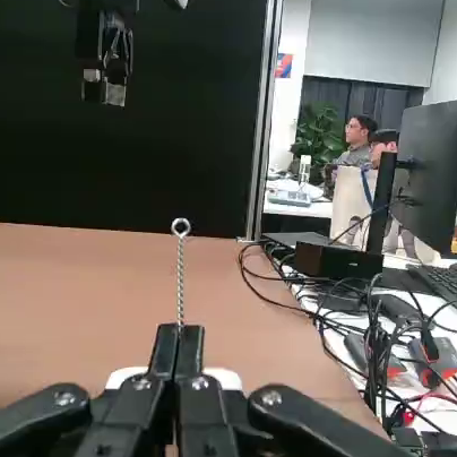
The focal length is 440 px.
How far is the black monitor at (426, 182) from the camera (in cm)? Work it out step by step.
True size ≈ 31.6 cm
Edges: (417, 238), (440, 103)
Apparent size = √((440 - 417)² + (238 - 103)²) = 137 px
Distance = focal length × true size / apparent size = 440 × 31.6 / 137 = 101.5 cm
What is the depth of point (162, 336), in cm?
14.0
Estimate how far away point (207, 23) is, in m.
1.262
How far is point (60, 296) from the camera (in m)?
0.837
